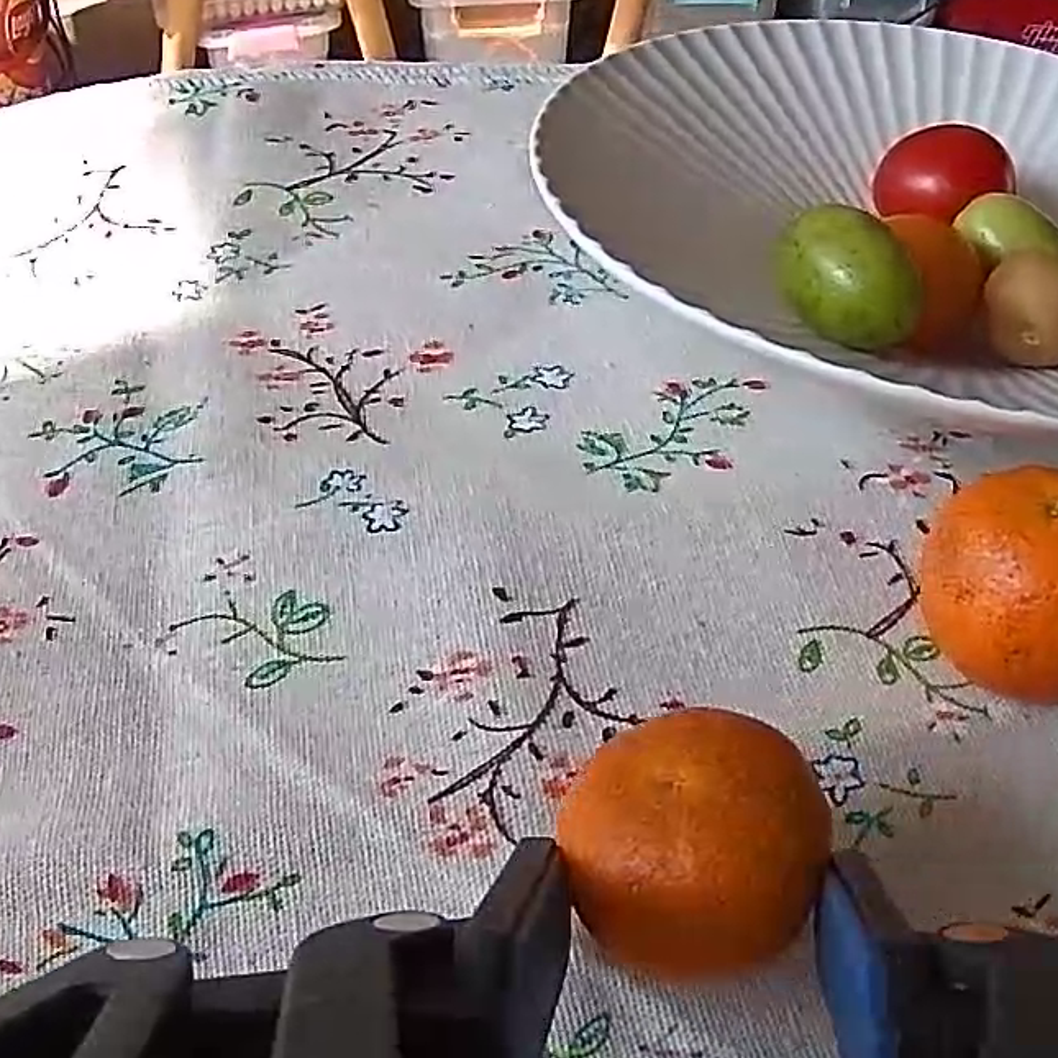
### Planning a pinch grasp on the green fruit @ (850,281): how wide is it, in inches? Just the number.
1.3

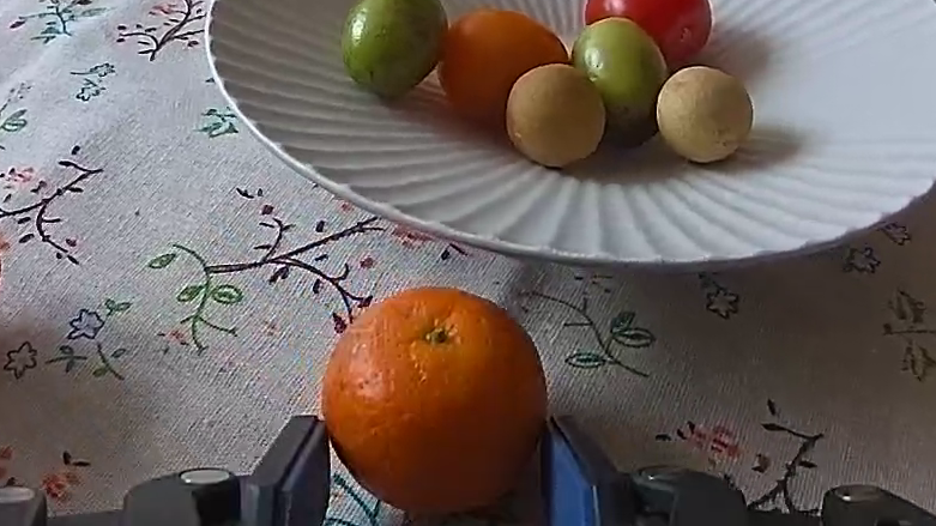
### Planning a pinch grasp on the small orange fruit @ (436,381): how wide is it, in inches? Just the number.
1.4

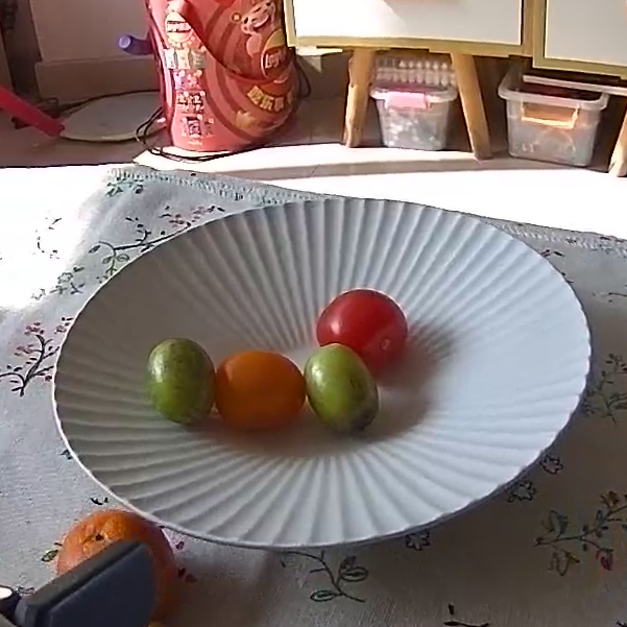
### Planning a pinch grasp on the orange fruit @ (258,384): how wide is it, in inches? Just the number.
1.4

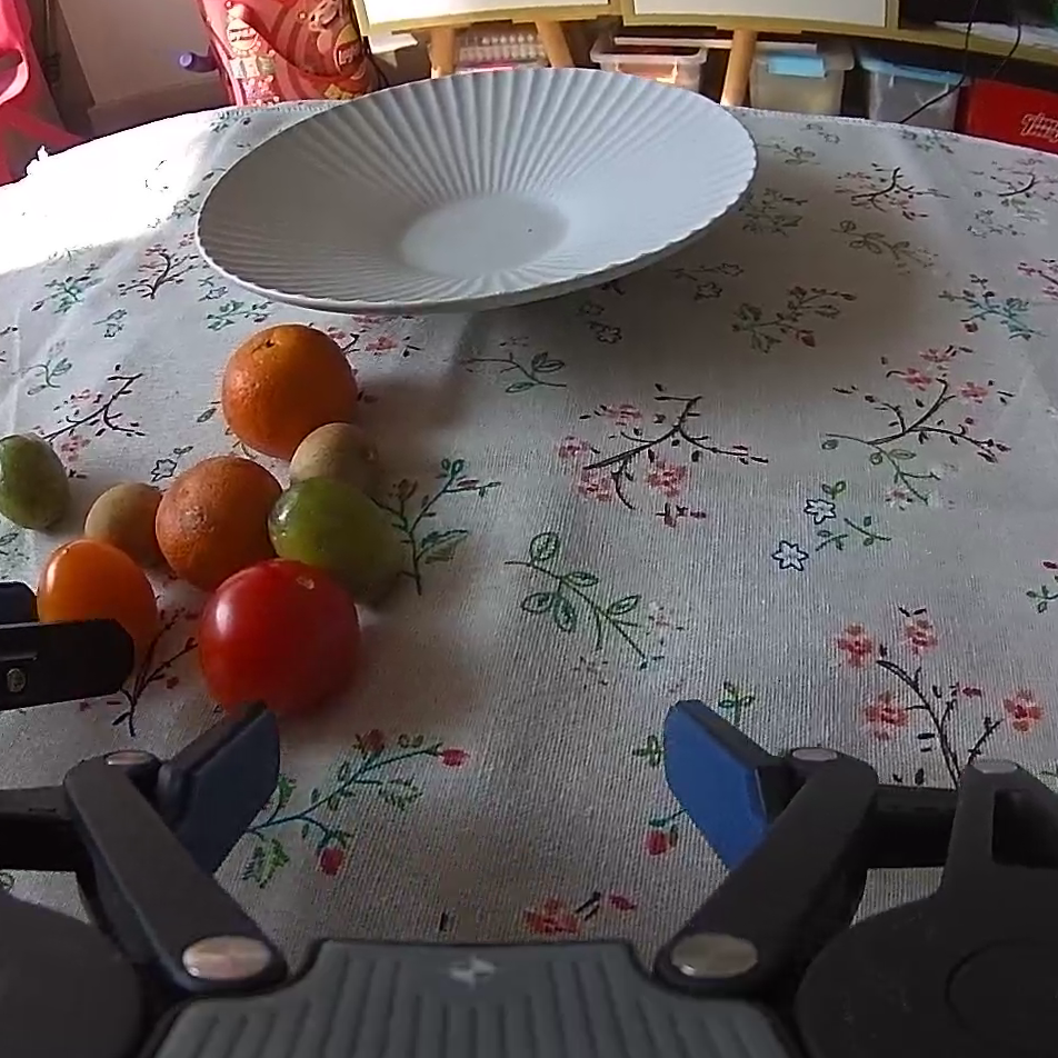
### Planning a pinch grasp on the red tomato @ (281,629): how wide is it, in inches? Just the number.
1.4

